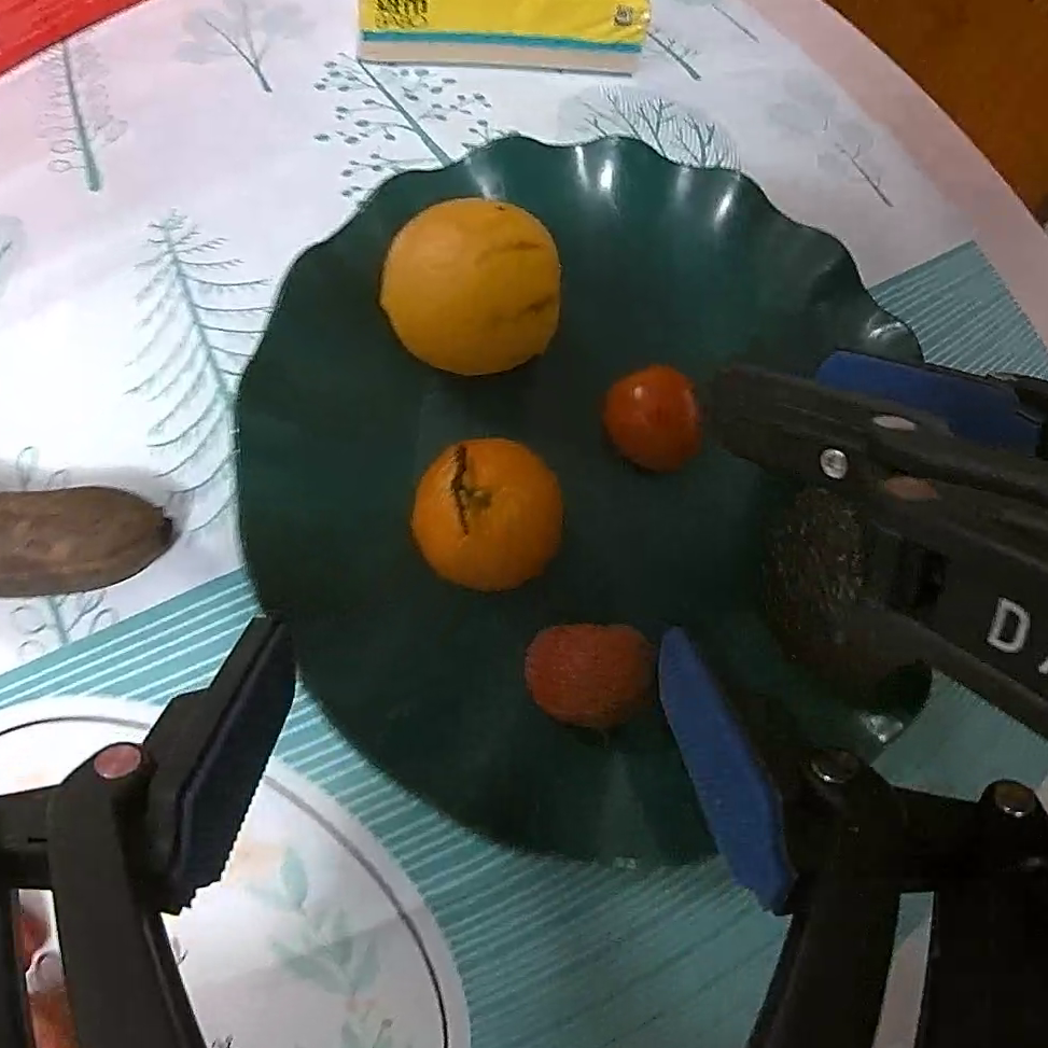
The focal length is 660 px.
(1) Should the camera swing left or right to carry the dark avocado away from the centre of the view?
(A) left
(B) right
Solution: A
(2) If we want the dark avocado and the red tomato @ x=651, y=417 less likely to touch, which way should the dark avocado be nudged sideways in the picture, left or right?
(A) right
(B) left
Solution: A
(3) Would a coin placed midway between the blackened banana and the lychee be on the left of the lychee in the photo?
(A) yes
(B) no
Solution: A
